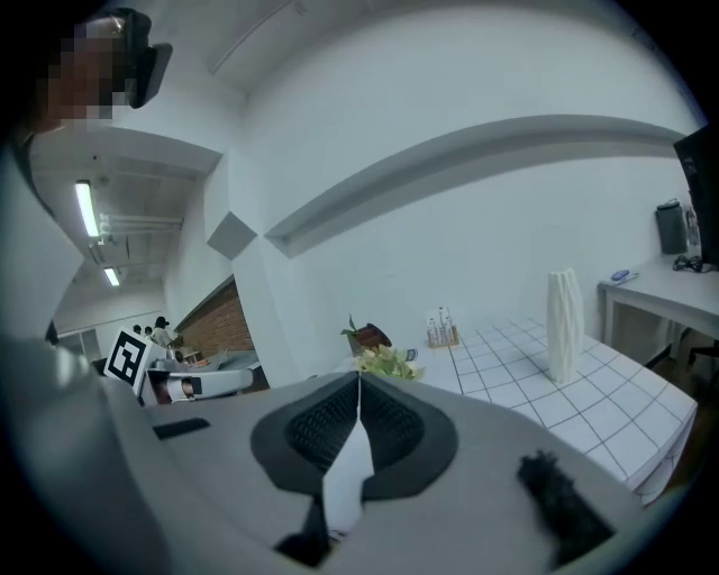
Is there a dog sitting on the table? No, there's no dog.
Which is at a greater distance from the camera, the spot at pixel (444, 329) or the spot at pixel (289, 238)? The spot at pixel (289, 238).
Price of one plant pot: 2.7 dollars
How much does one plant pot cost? One plant pot costs 2.7 dollars.
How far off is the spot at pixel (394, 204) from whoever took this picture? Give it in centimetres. Approx. 71.0 cm.
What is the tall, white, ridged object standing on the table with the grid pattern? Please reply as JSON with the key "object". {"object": "vase"}
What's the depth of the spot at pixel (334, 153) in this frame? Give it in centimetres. Approx. 63.0 cm.
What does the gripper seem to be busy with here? Possibly handling flowers near a table
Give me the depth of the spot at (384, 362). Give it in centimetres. Approx. 40.2 cm.
